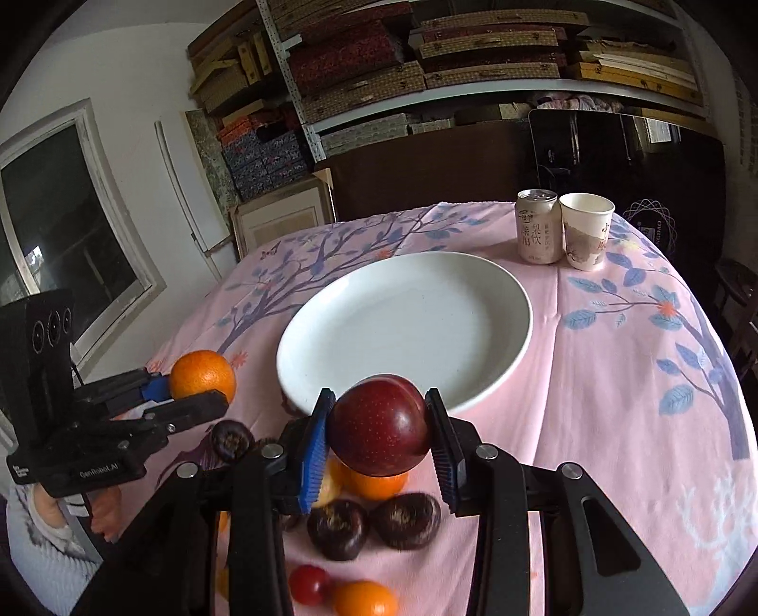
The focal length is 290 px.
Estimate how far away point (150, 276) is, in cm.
111.3
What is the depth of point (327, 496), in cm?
17.4
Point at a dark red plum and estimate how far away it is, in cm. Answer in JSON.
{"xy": [379, 424], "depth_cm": 9.0}
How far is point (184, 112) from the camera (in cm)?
99.3
